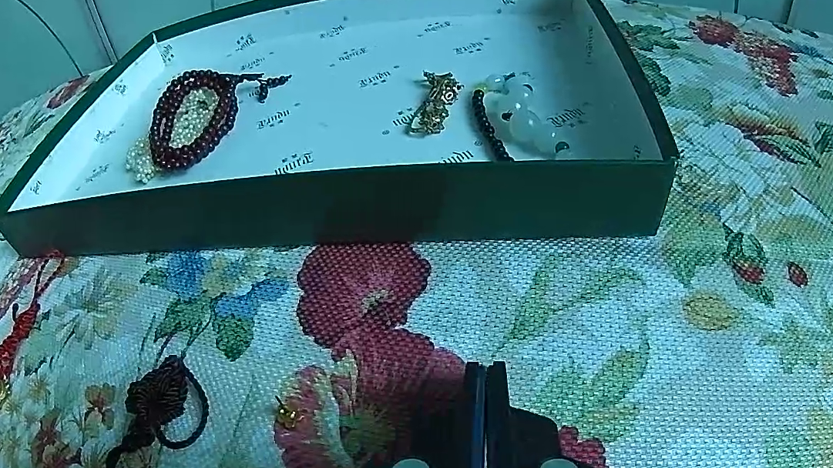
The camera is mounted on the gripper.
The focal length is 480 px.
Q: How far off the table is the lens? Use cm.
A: 12.6 centimeters
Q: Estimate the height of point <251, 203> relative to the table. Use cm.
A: 2.5 centimeters
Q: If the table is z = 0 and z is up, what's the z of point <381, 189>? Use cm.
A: 2.8 centimeters
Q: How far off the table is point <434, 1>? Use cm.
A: 1.6 centimeters
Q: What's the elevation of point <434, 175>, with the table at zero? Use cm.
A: 3.3 centimeters
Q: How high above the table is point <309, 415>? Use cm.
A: 0.0 centimeters
